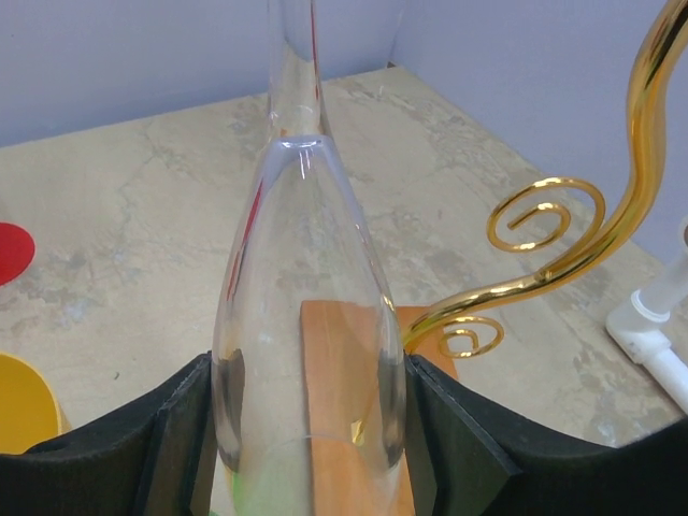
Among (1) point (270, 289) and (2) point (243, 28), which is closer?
(1) point (270, 289)

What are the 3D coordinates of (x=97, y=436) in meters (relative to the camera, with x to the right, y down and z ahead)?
(-0.044, 0.032, 0.079)

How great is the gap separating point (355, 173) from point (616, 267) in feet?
0.983

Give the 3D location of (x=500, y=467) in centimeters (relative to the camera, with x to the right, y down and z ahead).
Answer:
(2.1, 2.8, 6.4)

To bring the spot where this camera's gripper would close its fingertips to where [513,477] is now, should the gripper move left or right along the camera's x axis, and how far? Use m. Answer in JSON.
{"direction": "right", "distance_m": 0.032}

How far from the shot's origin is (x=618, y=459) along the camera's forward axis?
0.043 m

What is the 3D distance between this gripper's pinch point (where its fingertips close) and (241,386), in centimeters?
3.4

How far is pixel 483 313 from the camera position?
43.3 cm

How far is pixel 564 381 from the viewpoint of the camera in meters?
0.402

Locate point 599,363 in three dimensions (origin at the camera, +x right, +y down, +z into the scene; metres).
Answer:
(0.225, 0.094, 0.421)

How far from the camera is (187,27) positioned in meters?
0.519

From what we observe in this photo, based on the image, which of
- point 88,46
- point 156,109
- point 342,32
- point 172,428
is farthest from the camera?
point 342,32

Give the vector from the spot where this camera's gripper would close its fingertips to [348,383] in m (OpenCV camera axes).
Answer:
(0.011, -0.006, -0.027)

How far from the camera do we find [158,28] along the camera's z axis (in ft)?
1.641

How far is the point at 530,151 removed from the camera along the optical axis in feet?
2.014

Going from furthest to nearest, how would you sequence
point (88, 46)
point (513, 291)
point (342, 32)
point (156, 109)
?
point (342, 32) → point (156, 109) → point (88, 46) → point (513, 291)

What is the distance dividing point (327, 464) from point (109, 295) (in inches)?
12.32

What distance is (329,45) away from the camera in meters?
0.658

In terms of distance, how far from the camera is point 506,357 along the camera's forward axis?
1.333 ft

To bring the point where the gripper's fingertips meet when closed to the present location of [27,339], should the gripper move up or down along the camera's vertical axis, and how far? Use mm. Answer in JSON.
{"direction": "down", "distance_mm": 23}

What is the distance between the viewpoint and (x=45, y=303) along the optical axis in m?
0.353

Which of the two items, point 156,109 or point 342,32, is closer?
point 156,109

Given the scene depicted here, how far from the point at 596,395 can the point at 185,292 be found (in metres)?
0.355

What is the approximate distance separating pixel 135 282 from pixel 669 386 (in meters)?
0.457

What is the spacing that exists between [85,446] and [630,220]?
17.2cm

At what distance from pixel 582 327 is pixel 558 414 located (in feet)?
0.341
